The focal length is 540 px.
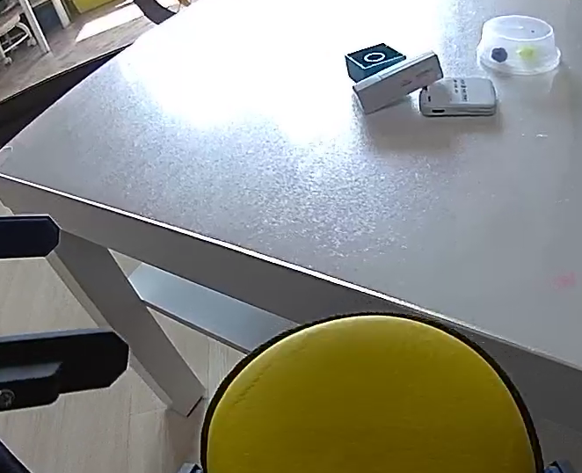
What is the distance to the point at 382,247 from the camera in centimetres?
25.1

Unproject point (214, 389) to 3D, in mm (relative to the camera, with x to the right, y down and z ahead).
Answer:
(-115, 217, 761)

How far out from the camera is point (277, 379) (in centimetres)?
11.4

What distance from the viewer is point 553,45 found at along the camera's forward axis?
33.5cm

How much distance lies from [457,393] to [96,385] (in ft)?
0.324

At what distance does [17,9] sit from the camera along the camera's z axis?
7.839ft

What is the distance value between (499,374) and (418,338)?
20 mm

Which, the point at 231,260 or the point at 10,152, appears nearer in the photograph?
the point at 231,260

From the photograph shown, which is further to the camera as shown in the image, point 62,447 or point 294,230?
point 62,447

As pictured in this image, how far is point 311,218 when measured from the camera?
0.278 meters

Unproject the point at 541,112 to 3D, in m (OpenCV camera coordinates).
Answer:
(0.149, -0.082, 0.303)

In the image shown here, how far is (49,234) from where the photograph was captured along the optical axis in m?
0.225

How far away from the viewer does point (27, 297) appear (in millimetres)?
1046

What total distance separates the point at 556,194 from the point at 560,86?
11.7 cm

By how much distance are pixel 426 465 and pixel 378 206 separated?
187mm

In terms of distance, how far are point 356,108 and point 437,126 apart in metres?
0.058

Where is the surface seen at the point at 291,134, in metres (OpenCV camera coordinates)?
(-0.001, -0.064, 0.340)

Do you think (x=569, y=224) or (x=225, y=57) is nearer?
(x=569, y=224)

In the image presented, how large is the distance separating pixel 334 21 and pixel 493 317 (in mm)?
352

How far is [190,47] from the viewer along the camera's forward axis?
0.507 meters

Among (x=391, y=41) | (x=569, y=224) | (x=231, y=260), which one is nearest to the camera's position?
(x=569, y=224)

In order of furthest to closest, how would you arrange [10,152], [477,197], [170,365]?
[170,365] > [10,152] > [477,197]

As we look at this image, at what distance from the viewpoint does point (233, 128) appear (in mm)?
365
